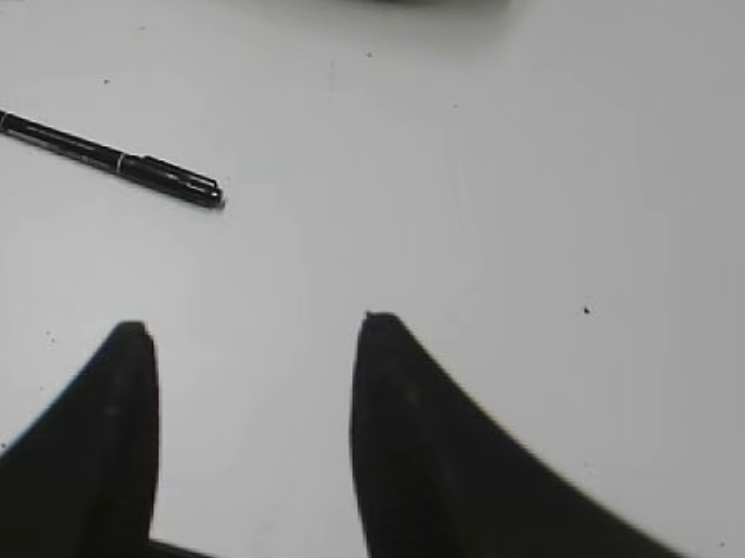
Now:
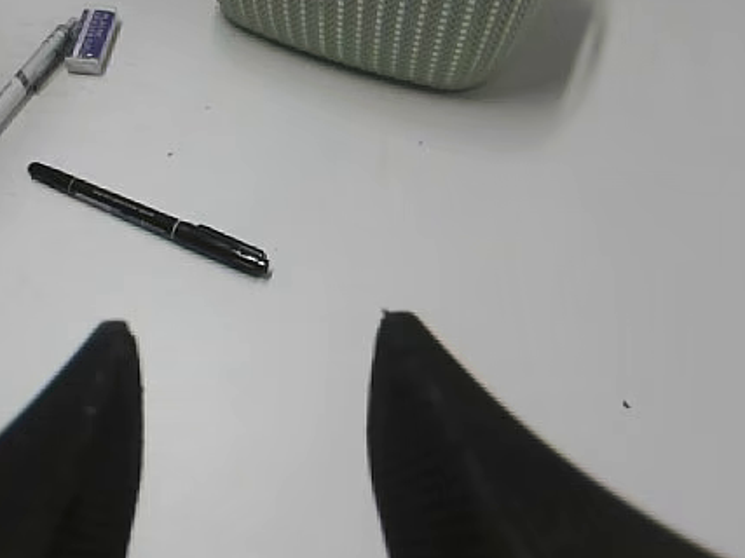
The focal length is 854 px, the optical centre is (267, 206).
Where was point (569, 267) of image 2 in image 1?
[525, 177]
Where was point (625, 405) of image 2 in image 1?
[586, 311]
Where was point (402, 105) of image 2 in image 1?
[347, 15]
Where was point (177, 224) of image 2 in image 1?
[122, 158]
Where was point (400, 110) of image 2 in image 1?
[345, 21]
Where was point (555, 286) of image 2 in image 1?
[512, 198]
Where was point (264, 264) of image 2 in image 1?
[216, 194]
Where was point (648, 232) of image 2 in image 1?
[600, 136]
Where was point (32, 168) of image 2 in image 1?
out of view
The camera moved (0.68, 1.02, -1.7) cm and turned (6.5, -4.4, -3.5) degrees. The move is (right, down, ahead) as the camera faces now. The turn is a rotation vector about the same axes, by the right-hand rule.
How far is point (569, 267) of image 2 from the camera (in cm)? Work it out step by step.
Same point in image 1: (525, 177)
Lens distortion: small
Corrected for the turn = (525, 177) rotated by (-6.5, 4.4, 3.5) degrees = (598, 293)
Parallax in x = 598 - 569 = 29 px
Pixels from centre = 598 - 267 = 331 px
Depth = (focal length × move right - pixels from centre × move ahead) / parallax = (854 × 0.68 - 331 × (-1.7)) / 29 = (580.72 - (-562.7)) / 29 = 1143.42 / 29 = 39.4 cm
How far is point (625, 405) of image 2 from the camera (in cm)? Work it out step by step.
Same point in image 1: (586, 311)
Lens distortion: small
Corrected for the turn = (586, 311) rotated by (-6.5, 4.4, 3.5) degrees = (661, 439)
Parallax in x = 661 - 625 = 36 px
Pixels from centre = 661 - 267 = 394 px
Depth = (focal length × move right - pixels from centre × move ahead) / parallax = (854 × 0.68 - 394 × (-1.7)) / 36 = (580.72 - (-669.8)) / 36 = 1250.52 / 36 = 34.7 cm
